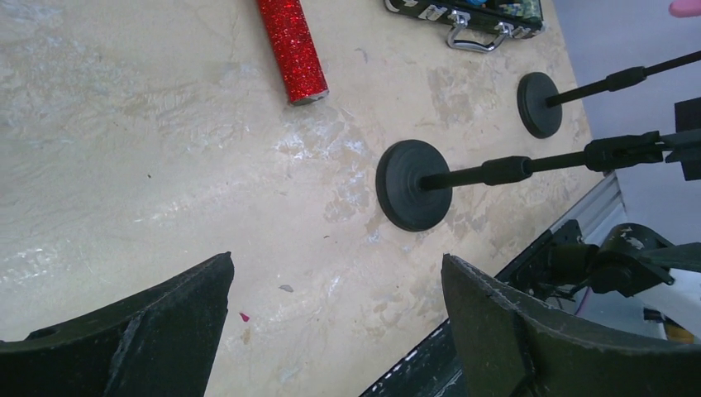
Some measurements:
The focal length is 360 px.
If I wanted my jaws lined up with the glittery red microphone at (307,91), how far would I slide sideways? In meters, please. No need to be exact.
0.04 left
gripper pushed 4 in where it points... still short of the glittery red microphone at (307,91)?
yep
